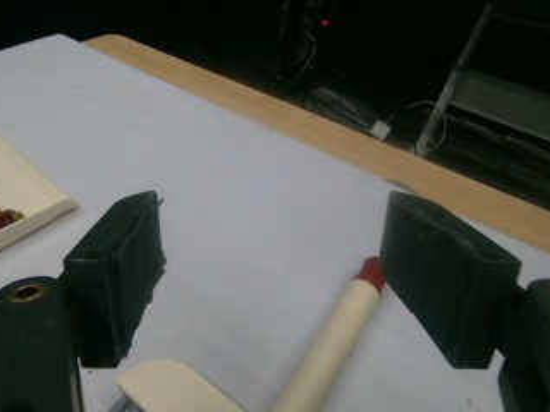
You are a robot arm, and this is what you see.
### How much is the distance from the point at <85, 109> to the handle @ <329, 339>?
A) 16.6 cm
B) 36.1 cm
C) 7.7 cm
B

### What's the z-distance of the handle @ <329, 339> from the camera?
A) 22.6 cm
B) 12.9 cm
A

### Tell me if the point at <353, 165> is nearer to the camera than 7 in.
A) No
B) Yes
A

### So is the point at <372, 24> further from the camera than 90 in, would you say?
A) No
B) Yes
A

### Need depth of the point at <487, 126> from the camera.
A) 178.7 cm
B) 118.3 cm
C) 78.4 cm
A

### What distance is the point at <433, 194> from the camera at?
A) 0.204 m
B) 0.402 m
B

